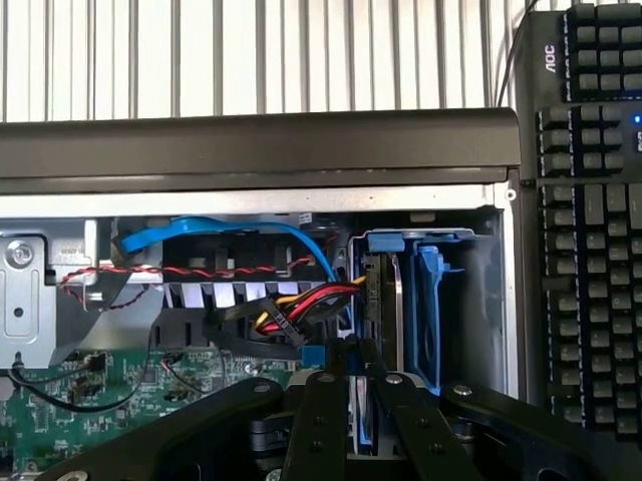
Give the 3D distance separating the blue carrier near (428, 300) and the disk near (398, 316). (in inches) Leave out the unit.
1.2

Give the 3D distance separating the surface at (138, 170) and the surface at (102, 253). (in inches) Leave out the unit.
2.0

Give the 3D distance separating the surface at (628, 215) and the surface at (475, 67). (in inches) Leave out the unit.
7.1

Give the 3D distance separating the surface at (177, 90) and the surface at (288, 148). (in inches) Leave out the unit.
9.7

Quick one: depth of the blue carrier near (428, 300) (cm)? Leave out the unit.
21.9

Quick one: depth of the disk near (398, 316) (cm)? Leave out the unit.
19.6

